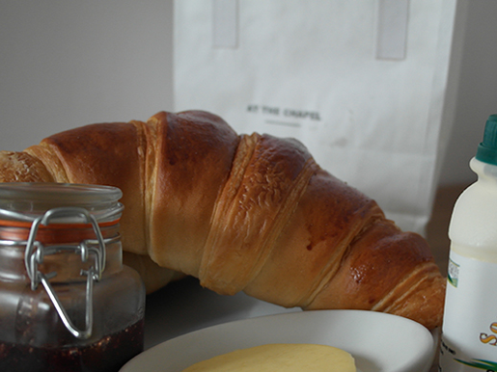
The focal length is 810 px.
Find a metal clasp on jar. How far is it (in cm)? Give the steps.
Position in the image: (80, 250)
Edges: (58, 208), (81, 338)
Apparent size = sqrt((81 - 58)**2 + (338 - 208)**2) = 132 px
Actual size ~ 4.3 cm
Distance from the camera = focal length * actual size / apparent size = 810 * 4.3 / 132 = 26.4 cm
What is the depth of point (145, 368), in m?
0.28
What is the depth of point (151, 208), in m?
0.34
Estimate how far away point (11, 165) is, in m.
0.33
